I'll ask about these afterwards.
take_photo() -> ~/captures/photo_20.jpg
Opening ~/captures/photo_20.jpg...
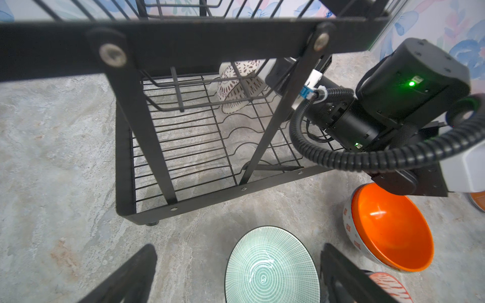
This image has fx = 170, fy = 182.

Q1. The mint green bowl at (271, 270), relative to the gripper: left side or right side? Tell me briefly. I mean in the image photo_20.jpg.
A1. Right, I think.

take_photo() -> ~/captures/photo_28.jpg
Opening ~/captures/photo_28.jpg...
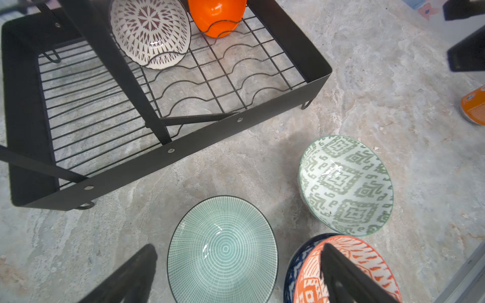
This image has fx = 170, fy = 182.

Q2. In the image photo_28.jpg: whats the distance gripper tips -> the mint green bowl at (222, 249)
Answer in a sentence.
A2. I'd put it at 13.9 cm.

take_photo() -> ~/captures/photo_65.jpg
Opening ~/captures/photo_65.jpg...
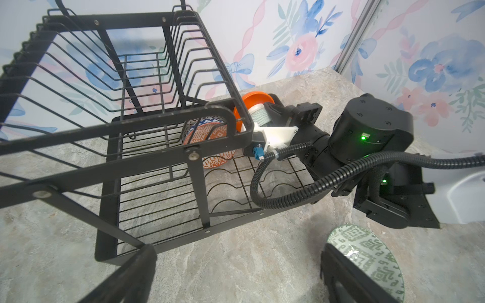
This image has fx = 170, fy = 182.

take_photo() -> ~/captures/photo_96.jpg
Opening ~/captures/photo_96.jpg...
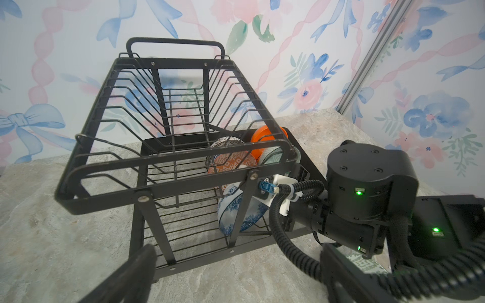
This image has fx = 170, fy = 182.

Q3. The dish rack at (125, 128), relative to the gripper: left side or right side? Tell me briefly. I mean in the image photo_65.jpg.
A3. The dish rack at (125, 128)? left.

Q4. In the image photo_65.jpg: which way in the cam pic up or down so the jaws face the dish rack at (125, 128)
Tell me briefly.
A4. Up in the wrist-cam view.

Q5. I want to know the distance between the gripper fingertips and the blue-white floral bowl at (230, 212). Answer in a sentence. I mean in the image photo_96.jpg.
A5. It's 22.2 cm.

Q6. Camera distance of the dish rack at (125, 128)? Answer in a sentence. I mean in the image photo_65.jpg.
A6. Its depth is about 9.7 cm.

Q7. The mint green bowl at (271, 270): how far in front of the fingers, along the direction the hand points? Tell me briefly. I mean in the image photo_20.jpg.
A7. 8.3 cm along the approach axis.

